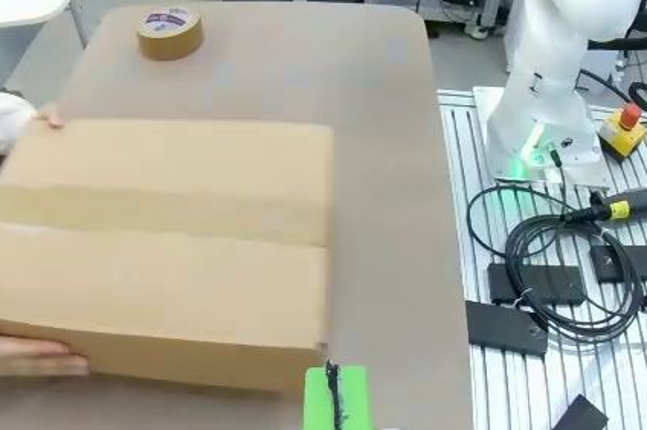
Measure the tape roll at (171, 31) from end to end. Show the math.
Real size ≈ 10.7 cm
Edge pixels: (137, 40), (202, 27)
Size in pixels = √((202 − 137)² + (40 − 27)²) = 66 px
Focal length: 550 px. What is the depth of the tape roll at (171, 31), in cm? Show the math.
Depth = focal length × real size / size in pixels = 550 × 10.7 / 66 = 89.2 cm
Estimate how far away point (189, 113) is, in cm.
78.9
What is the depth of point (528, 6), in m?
0.74
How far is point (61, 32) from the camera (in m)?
2.45
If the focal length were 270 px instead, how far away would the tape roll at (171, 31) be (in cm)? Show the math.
Depth = focal length × real size / size in pixels = 270 × 10.7 / 66 = 43.8 cm
